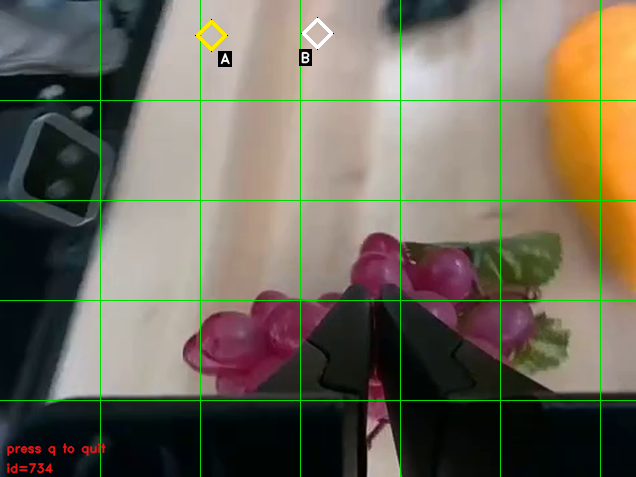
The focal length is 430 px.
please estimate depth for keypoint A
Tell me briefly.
The camera is 26.2 centimetres from keypoint A.

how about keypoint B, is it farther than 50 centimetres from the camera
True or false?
false

